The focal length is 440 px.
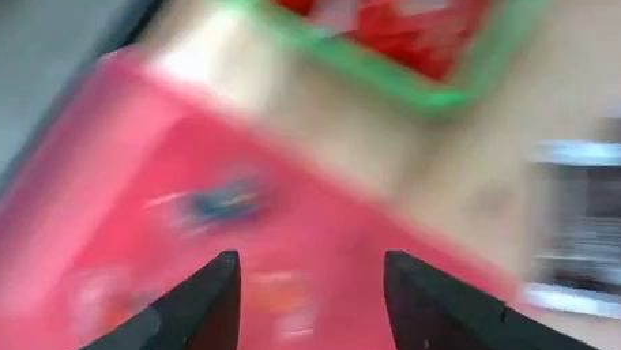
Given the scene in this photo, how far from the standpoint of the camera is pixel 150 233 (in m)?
0.283

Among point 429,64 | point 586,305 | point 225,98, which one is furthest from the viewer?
point 225,98

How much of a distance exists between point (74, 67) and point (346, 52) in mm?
1669

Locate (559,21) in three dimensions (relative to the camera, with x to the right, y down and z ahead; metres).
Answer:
(0.134, -0.083, 0.252)

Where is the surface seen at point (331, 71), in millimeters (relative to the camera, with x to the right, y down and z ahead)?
(13, -65, 283)

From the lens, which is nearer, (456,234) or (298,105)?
(456,234)

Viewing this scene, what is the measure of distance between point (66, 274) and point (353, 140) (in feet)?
0.710

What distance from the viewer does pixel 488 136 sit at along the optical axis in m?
0.242

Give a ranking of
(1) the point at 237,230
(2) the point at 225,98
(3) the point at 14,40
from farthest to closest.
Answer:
(3) the point at 14,40, (2) the point at 225,98, (1) the point at 237,230

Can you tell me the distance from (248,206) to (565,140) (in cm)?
17.3

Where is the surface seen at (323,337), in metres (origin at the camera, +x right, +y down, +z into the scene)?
(0.006, 0.086, 0.232)

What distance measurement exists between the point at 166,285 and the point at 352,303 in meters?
0.117

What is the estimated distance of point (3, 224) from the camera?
249 mm

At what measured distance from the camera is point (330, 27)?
0.260 m

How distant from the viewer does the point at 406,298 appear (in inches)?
3.63

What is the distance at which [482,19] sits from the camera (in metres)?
0.236

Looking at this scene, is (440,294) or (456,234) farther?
(456,234)

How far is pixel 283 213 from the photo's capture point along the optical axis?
26.1 centimetres

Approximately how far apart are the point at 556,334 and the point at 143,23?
348 millimetres

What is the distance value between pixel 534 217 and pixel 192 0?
0.281m

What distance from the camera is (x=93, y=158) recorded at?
0.911ft

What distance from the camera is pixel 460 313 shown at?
7.4 centimetres

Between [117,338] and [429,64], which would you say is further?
[429,64]
